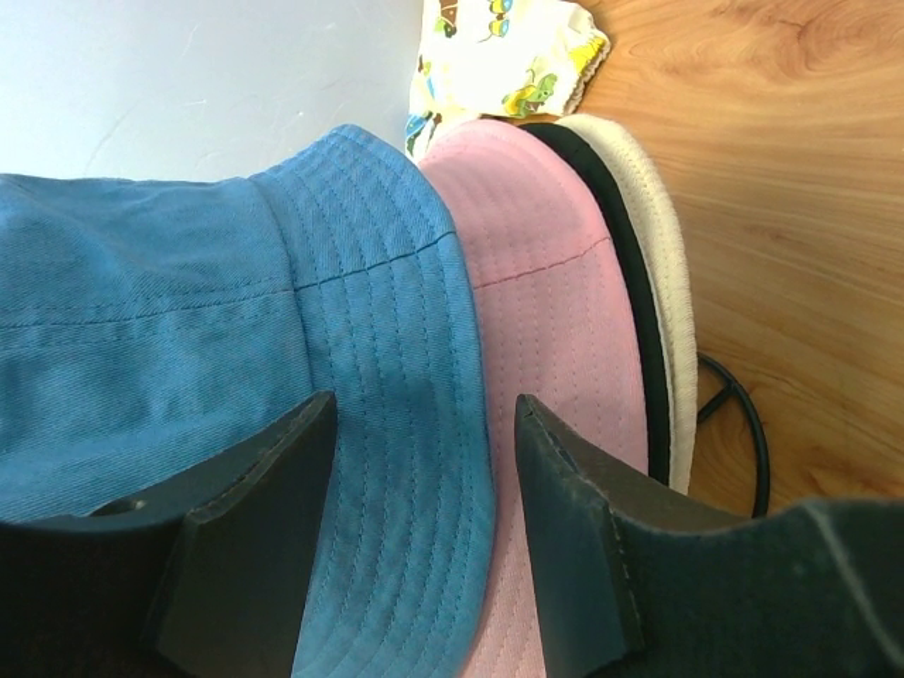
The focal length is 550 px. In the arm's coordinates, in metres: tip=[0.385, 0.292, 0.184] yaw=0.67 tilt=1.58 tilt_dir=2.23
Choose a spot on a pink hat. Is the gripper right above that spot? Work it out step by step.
Pink hat: pixel (551, 295)
Spot straight below the gripper: (452, 416)
Gap right in the picture ≈ 0.025 m
Gap up in the picture ≈ 0.036 m
Picture right, in the arm's axes = (cos(yaw), sin(yaw)) = (cos(0.67), sin(0.67)) = (0.784, 0.621)
Picture up, in the arm's axes = (-sin(yaw), cos(yaw)) = (-0.621, 0.784)
Move = gap right × picture right + gap up × picture up = 0.025 × (0.784, 0.621) + 0.036 × (-0.621, 0.784) = (-0.003, 0.044) m
New position = tip + move = (0.385, 0.292) + (-0.003, 0.044) = (0.382, 0.336) m
Length of the move = √((-0.003)² + 0.044²) = 0.044 m
Lined up (within 0.02 m)? 0.044 ≥ 0.02, so no
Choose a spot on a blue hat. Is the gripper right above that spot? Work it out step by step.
Blue hat: pixel (174, 311)
Spot straight below the gripper: (452, 416)
Gap right in the picture ≈ -0.018 m
Gap up in the picture ≈ 0.016 m
Picture right, in the arm's axes = (cos(yaw), sin(yaw)) = (cos(0.67), sin(0.67)) = (0.784, 0.621)
Picture up, in the arm's axes = (-sin(yaw), cos(yaw)) = (-0.621, 0.784)
Move = gap right × picture right + gap up × picture up = -0.018 × (0.784, 0.621) + 0.016 × (-0.621, 0.784) = (-0.024, 0.001) m
New position = tip + move = (0.385, 0.292) + (-0.024, 0.001) = (0.361, 0.293) m
Length of the move = √((-0.024)² + 0.001²) = 0.024 m
Lined up (within 0.02 m)? 0.024 ≥ 0.02, so no
